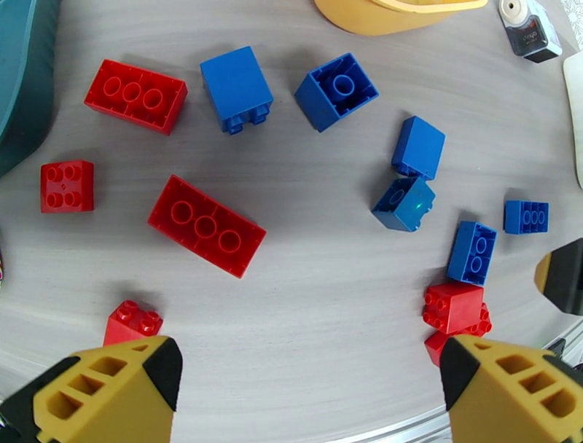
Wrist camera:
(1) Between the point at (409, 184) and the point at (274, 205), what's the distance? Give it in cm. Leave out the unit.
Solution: 9.1
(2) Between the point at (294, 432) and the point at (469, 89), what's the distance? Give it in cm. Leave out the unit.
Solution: 34.3
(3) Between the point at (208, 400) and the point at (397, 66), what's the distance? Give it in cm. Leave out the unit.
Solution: 29.7
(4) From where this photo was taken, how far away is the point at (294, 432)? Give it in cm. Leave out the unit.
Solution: 20.3
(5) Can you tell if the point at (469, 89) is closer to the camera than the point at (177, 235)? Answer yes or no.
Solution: no
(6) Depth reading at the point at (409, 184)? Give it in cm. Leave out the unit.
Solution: 19.7
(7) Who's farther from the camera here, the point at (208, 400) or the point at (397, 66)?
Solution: point at (397, 66)
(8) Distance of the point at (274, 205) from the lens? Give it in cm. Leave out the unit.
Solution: 19.7
